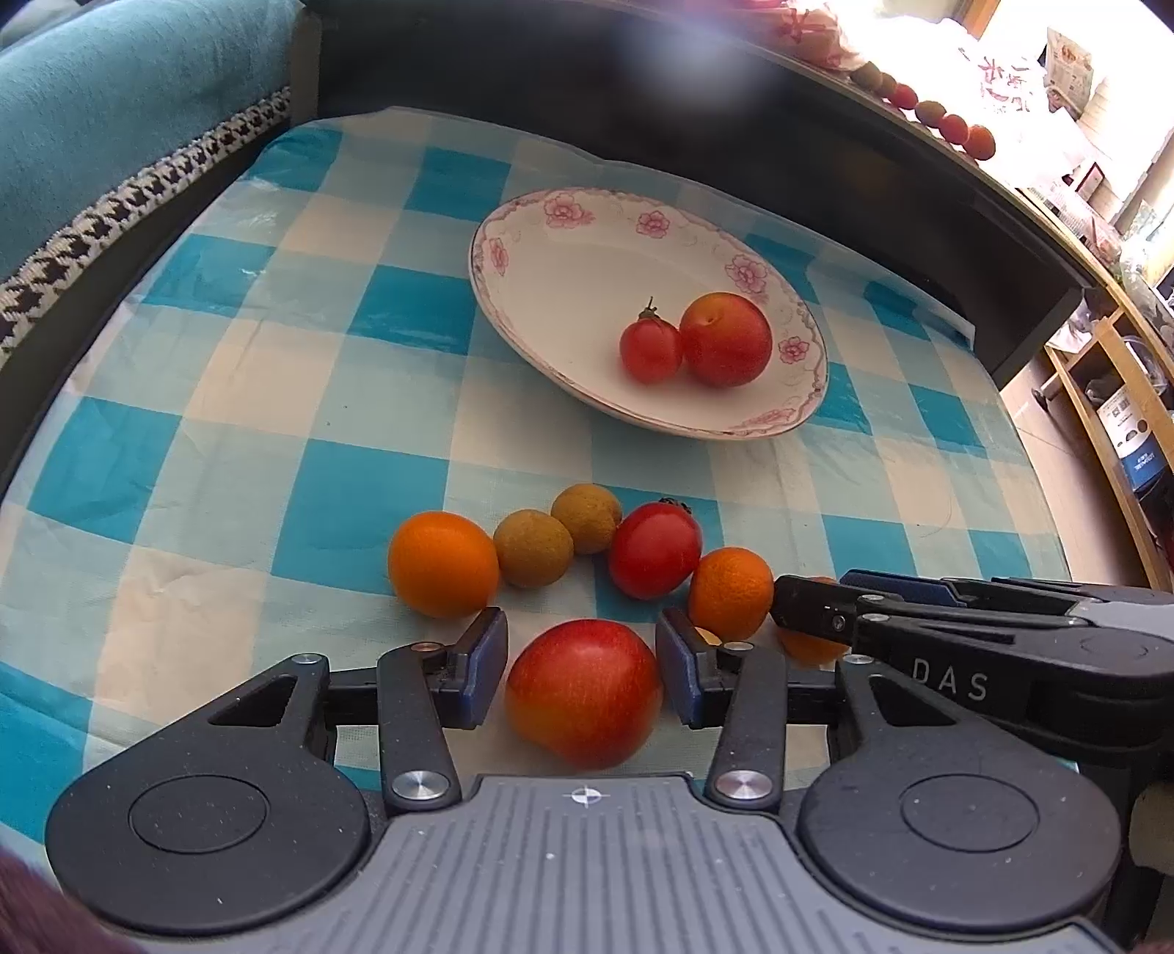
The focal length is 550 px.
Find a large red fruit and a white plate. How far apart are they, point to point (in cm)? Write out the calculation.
Large red fruit: at (585, 687), depth ≈ 12.7 cm
White plate: at (564, 266), depth ≈ 27.5 cm
Gap in the image plane ≈ 16.9 cm
Depth gap = 27.5 - 12.7 = 14.8 cm
Distance = sqrt(gap in the image plane^2 + depth gap^2) = sqrt(16.9^2 + 14.8^2) = 22.5 cm
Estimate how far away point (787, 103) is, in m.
0.255
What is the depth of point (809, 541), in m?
0.233
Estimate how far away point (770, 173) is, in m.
0.306
